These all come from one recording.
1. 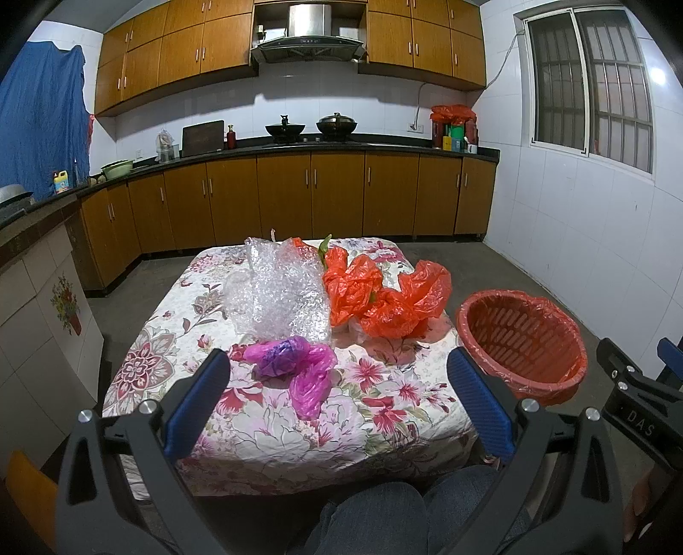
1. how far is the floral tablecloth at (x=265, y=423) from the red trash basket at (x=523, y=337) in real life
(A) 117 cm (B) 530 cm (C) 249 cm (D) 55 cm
D
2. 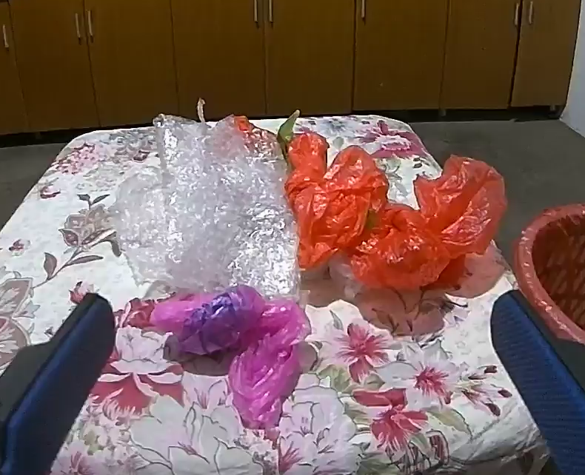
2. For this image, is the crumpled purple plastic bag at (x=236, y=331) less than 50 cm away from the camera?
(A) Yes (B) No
A
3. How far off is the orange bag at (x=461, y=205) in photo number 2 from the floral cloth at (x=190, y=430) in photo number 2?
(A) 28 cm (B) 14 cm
A
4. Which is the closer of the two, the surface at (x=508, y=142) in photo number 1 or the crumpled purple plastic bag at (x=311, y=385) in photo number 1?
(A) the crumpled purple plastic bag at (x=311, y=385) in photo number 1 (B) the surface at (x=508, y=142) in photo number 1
A
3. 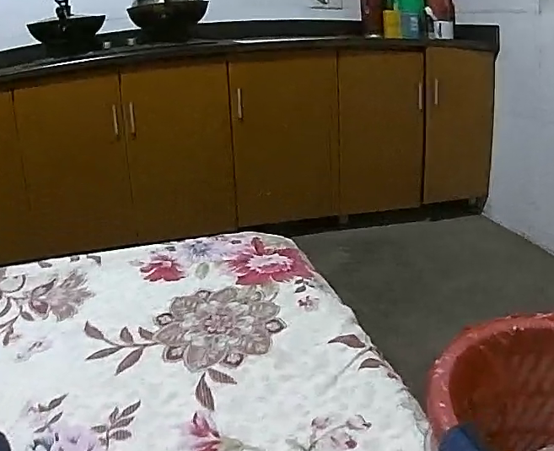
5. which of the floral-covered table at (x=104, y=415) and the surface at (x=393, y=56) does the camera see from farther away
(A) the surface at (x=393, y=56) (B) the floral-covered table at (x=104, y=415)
A
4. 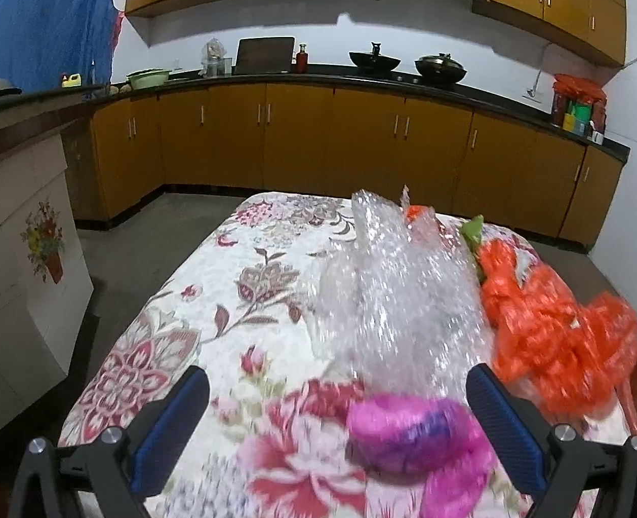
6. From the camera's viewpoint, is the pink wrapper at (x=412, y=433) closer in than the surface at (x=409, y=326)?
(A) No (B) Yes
B
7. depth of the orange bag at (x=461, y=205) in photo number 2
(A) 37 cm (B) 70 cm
A
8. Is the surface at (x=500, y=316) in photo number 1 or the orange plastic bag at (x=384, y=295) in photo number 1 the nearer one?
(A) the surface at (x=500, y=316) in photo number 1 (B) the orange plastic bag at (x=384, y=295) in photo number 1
B
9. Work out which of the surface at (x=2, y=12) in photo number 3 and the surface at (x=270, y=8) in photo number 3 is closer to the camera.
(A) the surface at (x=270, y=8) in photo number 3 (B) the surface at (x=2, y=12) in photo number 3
B
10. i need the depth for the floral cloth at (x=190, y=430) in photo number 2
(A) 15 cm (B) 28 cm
B
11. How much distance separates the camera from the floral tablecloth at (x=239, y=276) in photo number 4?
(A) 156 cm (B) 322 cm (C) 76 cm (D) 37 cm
D
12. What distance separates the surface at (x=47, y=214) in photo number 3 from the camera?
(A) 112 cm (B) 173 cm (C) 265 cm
B
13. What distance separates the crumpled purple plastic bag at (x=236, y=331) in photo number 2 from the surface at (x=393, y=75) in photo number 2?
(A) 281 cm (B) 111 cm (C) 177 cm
C
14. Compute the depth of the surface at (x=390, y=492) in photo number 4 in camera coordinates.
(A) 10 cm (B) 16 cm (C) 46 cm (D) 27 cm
B
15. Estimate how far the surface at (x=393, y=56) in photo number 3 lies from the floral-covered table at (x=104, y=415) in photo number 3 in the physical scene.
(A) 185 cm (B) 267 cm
A
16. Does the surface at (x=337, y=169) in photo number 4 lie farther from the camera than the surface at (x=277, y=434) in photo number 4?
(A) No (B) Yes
B
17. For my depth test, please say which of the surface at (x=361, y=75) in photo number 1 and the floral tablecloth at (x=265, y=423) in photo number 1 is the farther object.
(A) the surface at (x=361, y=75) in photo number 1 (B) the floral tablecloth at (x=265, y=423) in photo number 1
A
